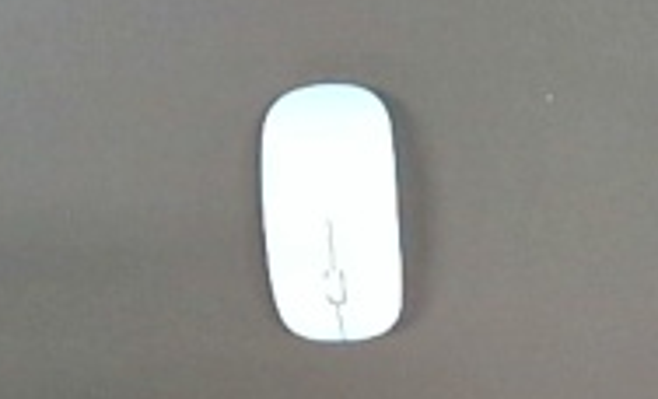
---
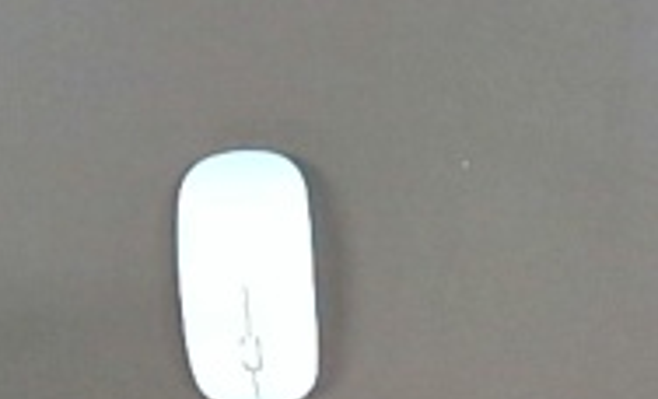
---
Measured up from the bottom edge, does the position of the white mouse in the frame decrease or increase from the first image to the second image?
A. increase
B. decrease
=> B
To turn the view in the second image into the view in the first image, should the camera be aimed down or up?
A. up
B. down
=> B
